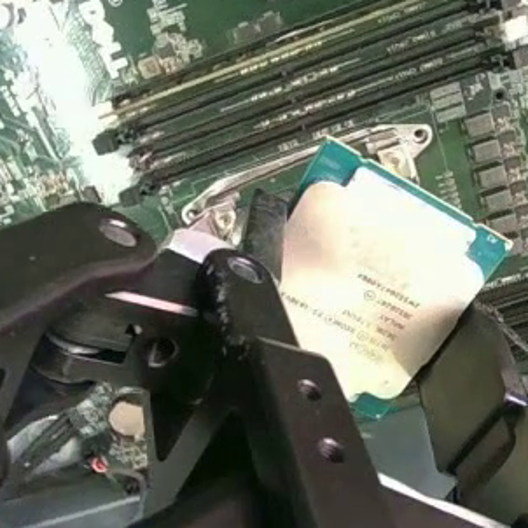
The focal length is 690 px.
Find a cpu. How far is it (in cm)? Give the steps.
Location: (385, 280)
Edges: (286, 224), (447, 335)
Size in the image = √((447 − 286)² + (335 − 224)²) = 196 px
Actual size ≈ 4.2 cm
Depth = focal length × actual size ÷ size in the image = 690 × 4.2 ÷ 196 = 14.8 cm
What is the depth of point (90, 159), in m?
0.270
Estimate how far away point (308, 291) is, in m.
0.144
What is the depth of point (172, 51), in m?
0.252
